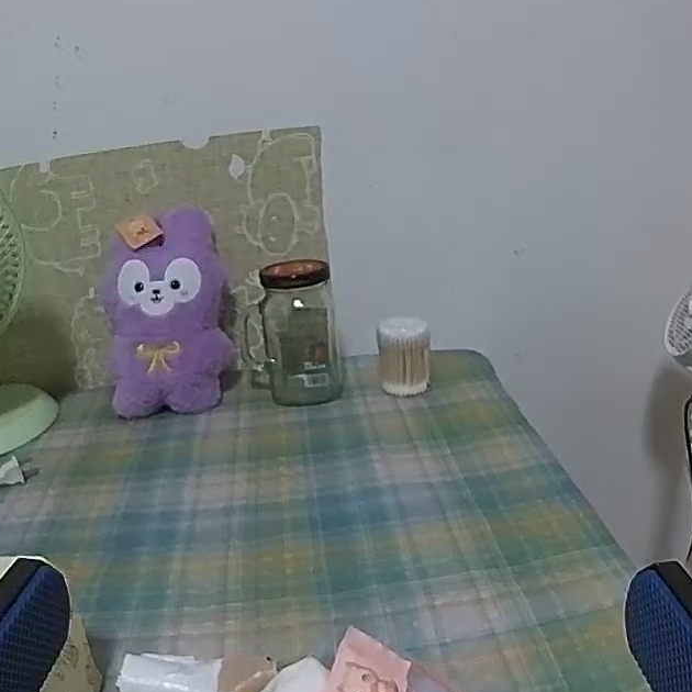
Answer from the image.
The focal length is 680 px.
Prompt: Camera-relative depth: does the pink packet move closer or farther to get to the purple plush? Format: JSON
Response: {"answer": "farther"}

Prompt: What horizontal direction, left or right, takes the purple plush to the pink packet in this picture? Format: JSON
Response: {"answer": "right"}

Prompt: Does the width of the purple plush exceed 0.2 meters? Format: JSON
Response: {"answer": false}

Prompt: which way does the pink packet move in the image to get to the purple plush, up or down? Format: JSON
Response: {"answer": "up"}

